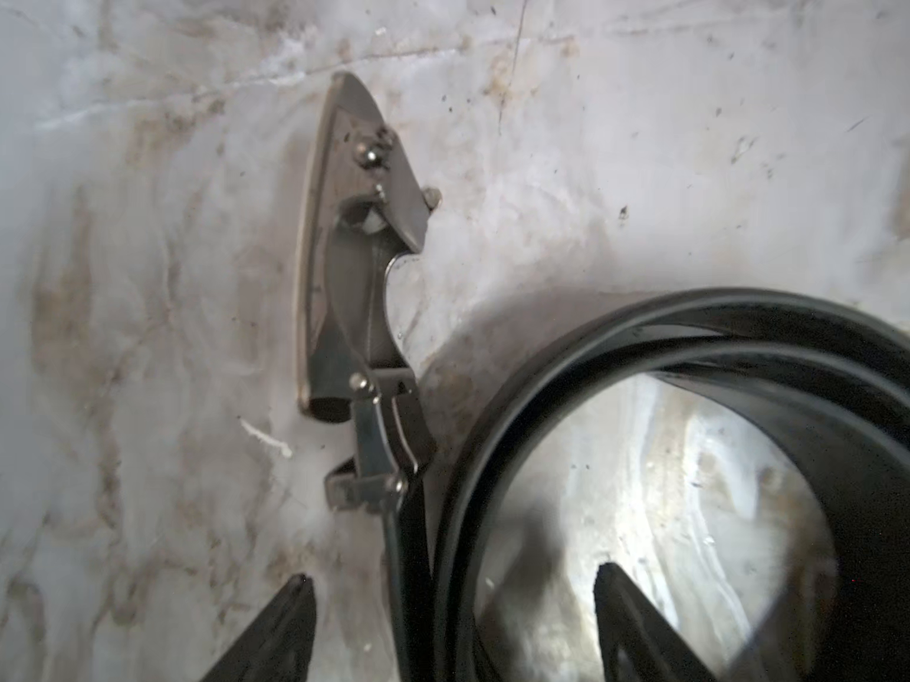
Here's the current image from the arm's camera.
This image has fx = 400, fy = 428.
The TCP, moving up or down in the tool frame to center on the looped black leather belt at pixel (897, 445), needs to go 4 centimetres up.
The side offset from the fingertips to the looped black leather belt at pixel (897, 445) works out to 10 centimetres to the right.
